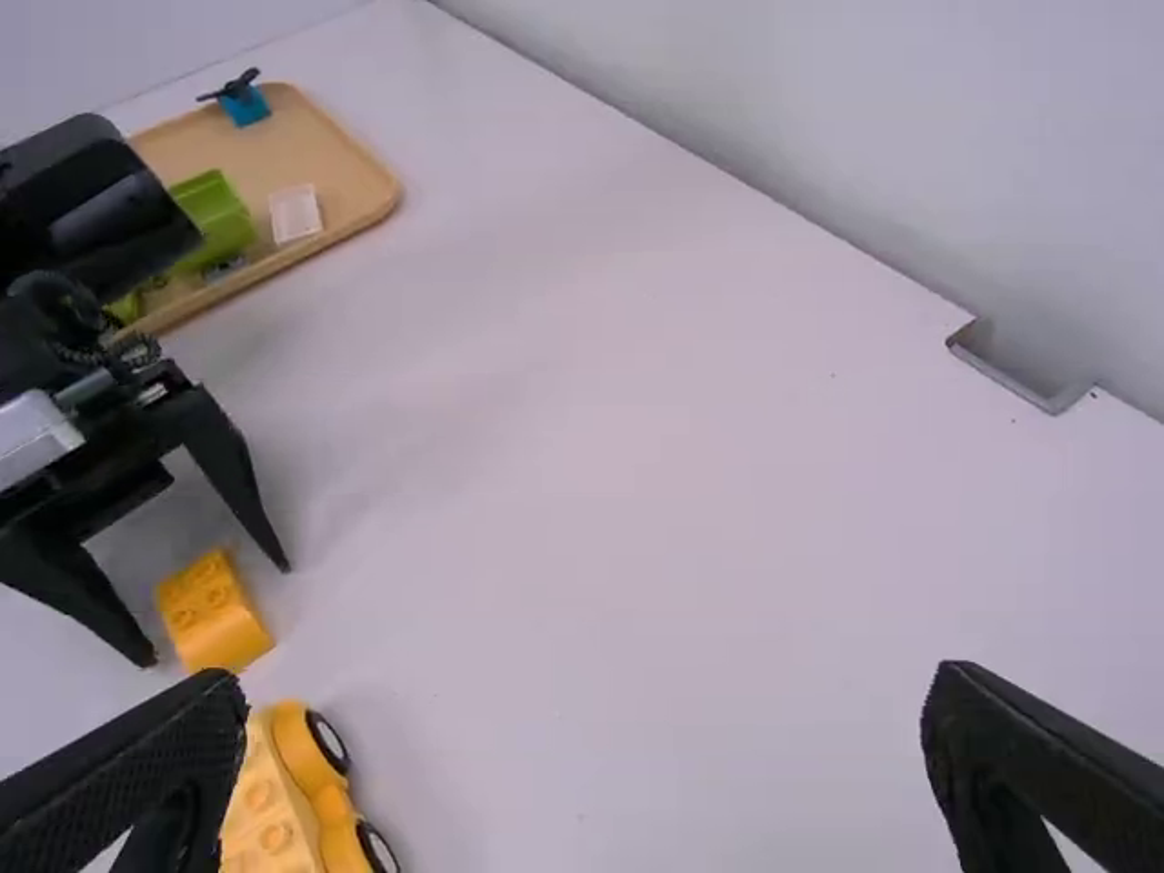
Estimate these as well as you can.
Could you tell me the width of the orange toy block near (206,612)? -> 0.033 meters
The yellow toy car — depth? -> 0.232 meters
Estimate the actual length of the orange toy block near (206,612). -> 0.053 meters
